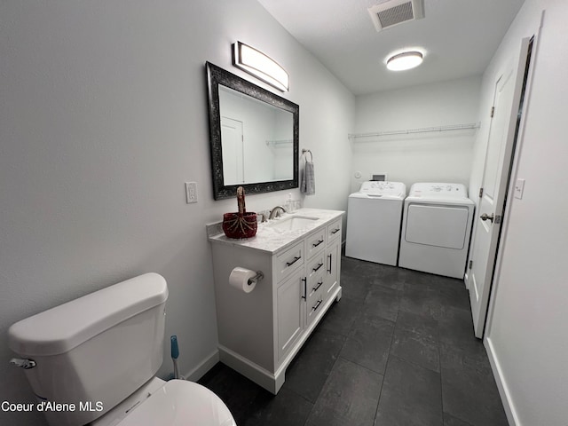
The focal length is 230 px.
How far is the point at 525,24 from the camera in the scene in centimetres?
149

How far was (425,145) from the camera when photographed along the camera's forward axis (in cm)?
321

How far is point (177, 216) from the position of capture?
3.97 ft

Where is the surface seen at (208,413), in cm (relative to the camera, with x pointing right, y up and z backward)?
(-26, -67, -76)

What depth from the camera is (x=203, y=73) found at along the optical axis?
1.26 metres

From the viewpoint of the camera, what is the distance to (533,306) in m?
1.03

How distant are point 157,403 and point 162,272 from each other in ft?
1.82

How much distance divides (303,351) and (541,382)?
46.5 inches

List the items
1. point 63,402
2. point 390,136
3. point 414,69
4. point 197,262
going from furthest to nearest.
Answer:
point 390,136 → point 414,69 → point 197,262 → point 63,402

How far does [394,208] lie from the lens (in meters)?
2.84

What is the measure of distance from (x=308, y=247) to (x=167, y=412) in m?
1.04

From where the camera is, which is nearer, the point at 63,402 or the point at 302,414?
the point at 63,402

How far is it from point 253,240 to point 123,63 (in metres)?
1.00

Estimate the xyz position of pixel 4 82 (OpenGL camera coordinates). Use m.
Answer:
(-0.84, 0.39, -0.68)

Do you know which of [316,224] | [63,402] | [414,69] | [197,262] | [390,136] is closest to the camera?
[63,402]

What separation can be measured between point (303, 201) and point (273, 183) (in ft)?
1.98

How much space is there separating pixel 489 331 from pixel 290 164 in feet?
6.35

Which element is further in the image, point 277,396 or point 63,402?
point 277,396

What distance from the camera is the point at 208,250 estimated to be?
4.57ft

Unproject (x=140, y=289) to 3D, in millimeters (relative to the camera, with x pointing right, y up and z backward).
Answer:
(-567, -303, -893)

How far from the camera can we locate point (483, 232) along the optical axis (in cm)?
186

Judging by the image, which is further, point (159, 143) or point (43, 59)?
point (159, 143)

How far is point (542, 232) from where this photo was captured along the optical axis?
3.31 ft
